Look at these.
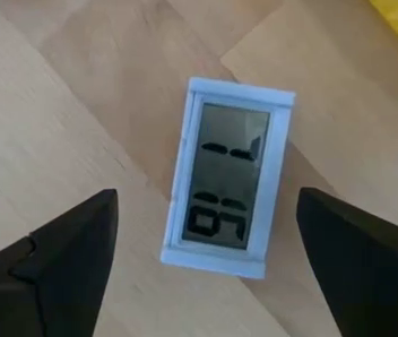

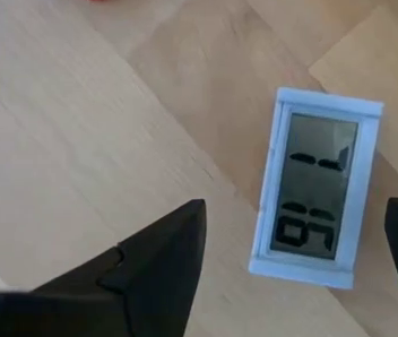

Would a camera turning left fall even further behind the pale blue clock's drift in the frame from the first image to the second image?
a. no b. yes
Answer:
b
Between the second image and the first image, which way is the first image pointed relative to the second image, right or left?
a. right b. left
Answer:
a
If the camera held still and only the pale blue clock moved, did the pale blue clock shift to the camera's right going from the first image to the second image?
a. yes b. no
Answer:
a
